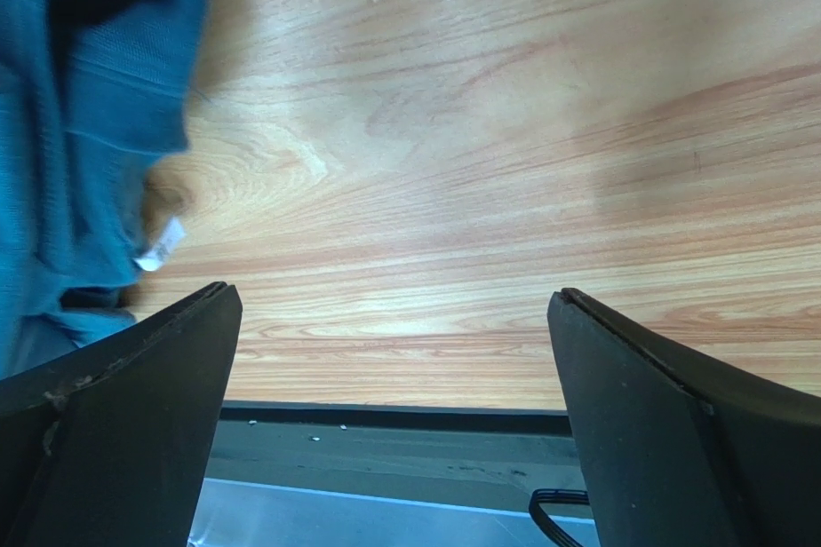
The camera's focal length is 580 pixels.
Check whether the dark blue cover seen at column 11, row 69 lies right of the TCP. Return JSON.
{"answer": false}
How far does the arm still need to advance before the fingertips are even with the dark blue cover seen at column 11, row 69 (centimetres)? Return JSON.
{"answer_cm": 3.4}
